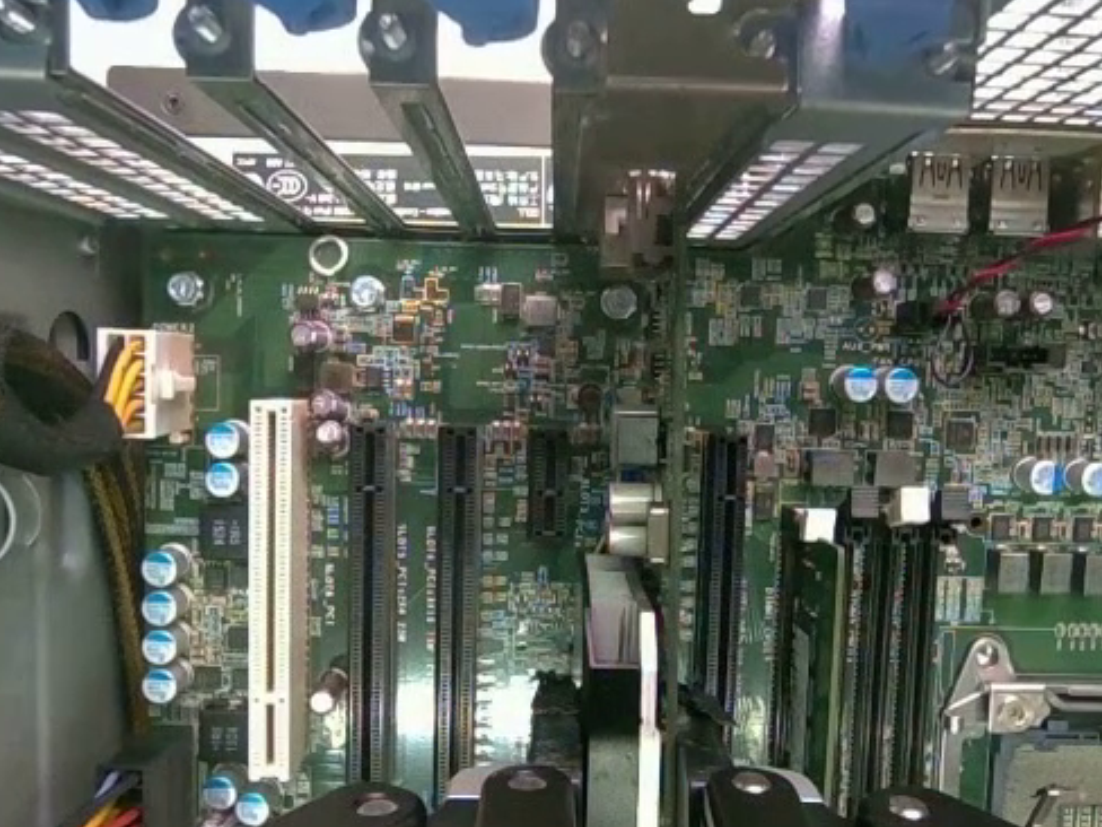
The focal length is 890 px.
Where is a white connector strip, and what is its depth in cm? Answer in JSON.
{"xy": [278, 421], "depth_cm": 19.6}
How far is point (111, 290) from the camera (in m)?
0.202
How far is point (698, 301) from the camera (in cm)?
20.9
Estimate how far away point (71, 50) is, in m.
0.098
